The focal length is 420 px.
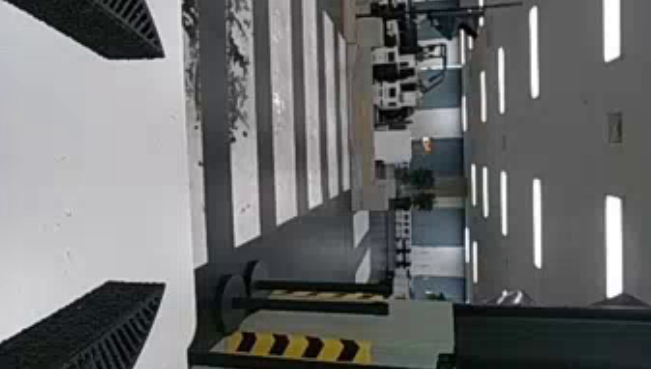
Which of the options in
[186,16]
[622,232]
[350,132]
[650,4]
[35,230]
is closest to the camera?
[35,230]

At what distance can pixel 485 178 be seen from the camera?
1024.8cm

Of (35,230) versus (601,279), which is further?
(601,279)

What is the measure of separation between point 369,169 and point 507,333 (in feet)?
20.748

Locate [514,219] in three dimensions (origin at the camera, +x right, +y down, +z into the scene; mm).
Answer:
(3342, 610, 7508)

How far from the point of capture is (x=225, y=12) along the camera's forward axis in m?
2.372

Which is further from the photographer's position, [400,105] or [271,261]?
[400,105]

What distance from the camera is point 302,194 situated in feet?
12.862

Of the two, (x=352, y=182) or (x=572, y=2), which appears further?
(x=352, y=182)

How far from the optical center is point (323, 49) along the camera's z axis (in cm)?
484.4

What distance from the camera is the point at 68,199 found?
38.6cm

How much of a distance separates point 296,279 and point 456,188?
1026.9cm

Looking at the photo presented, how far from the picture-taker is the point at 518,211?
23.546 ft

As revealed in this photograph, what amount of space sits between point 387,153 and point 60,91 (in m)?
8.662

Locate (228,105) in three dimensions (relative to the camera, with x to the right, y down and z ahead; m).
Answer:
(-0.561, -0.461, 2.405)

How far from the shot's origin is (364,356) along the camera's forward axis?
7.166ft

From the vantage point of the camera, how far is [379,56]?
29.294 ft

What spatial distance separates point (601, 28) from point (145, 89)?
444.2cm

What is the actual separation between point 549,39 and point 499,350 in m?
5.074

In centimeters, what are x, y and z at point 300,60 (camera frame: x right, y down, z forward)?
(-23.6, -115.4, 386.2)

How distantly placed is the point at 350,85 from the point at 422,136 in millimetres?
7133

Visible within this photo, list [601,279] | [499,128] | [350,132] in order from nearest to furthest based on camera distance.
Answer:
[601,279] < [350,132] < [499,128]

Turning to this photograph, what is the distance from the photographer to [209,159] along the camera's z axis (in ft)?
7.152
